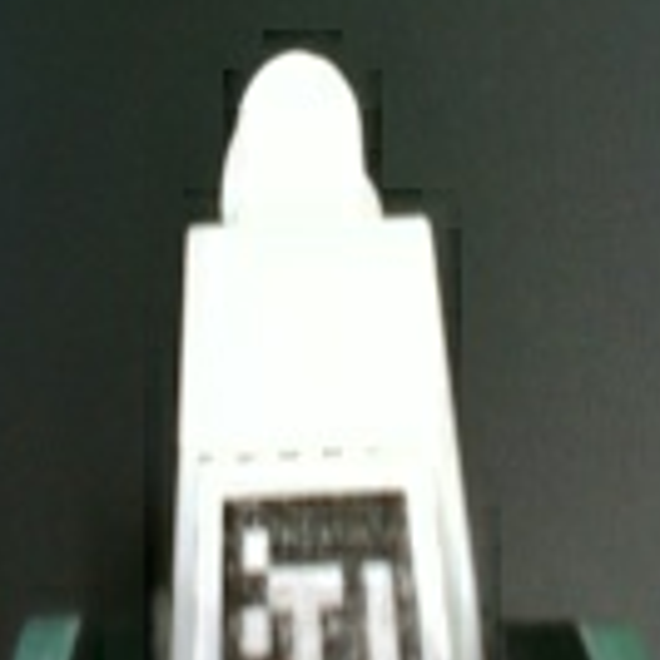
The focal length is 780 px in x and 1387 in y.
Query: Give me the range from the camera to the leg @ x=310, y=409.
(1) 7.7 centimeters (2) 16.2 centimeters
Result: 1
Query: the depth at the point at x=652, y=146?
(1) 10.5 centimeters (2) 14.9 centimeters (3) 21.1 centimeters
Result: 2
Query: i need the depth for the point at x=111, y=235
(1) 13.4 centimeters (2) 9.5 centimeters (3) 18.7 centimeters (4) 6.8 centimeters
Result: 1
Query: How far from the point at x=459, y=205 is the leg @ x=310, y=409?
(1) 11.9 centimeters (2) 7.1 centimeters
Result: 2
